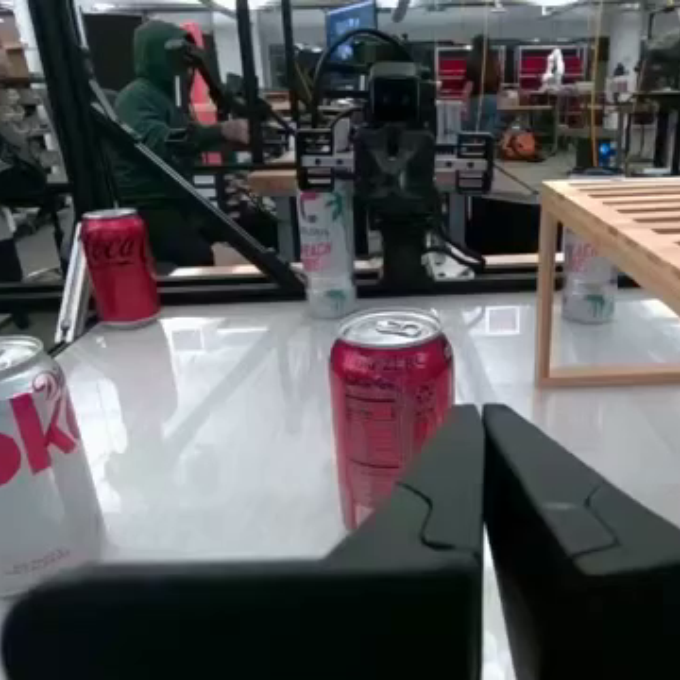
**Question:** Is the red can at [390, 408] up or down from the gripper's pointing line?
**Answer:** down

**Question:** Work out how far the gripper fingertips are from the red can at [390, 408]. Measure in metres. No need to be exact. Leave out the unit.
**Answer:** 0.16

